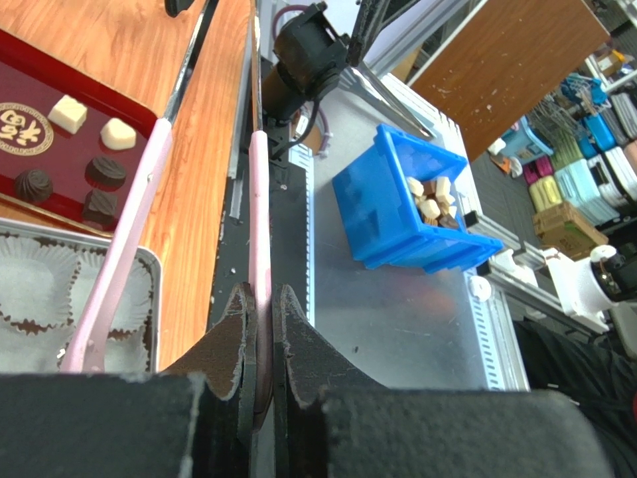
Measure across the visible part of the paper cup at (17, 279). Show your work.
True size ≈ 6.2 cm
Edges: (13, 321), (22, 237)
Size in pixels = √((22 − 13)² + (321 − 237)²) = 84 px
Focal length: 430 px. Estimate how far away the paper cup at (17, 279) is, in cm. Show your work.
Distance from the camera = focal length × true size / size in pixels = 430 × 6.2 / 84 = 31.7 cm
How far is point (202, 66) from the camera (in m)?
0.571
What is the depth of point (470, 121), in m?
2.625
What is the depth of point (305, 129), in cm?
63.4
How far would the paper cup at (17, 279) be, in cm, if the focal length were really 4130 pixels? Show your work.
Distance from the camera = focal length × true size / size in pixels = 4130 × 6.2 / 84 = 304.8 cm
